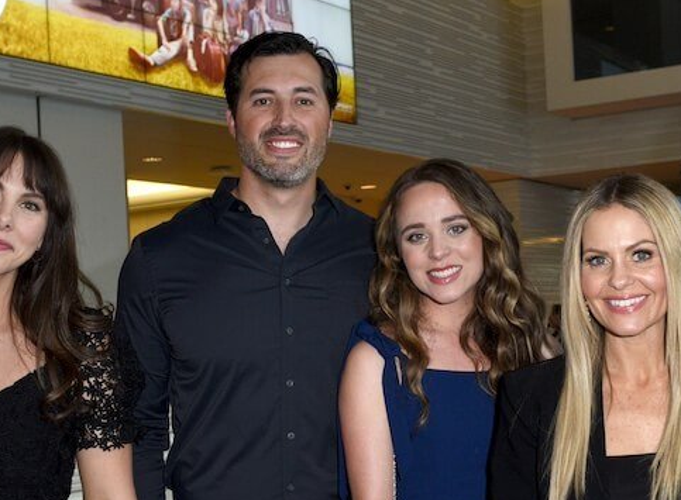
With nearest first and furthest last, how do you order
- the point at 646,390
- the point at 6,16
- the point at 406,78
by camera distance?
the point at 646,390, the point at 6,16, the point at 406,78

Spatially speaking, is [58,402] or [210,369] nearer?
[58,402]

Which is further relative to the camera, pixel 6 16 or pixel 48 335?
pixel 6 16

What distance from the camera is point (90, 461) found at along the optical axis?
2264mm

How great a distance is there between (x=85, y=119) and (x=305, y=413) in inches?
262

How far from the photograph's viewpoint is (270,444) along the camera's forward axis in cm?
262

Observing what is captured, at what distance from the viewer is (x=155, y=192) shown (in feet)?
49.7

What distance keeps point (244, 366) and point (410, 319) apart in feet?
1.40

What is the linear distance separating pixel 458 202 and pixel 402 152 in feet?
31.6

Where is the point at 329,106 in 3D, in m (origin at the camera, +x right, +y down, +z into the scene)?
(-0.03, -0.36, 2.94)

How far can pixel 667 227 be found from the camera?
215 cm

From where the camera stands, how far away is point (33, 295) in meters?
2.35

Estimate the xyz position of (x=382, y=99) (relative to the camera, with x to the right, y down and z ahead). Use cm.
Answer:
(44, -154, 1187)

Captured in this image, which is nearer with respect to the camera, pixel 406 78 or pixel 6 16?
pixel 6 16

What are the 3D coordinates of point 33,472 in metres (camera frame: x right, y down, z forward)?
(-0.59, 0.43, 2.18)

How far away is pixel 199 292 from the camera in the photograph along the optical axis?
8.95 feet

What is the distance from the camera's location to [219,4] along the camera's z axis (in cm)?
1002

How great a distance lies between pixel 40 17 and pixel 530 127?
7.38 meters

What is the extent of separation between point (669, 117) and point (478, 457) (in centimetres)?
1150

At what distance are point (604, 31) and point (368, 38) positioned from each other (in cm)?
290

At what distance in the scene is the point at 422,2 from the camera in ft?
41.2

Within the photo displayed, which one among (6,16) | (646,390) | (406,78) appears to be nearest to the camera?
(646,390)

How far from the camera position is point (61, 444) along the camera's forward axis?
7.30 feet
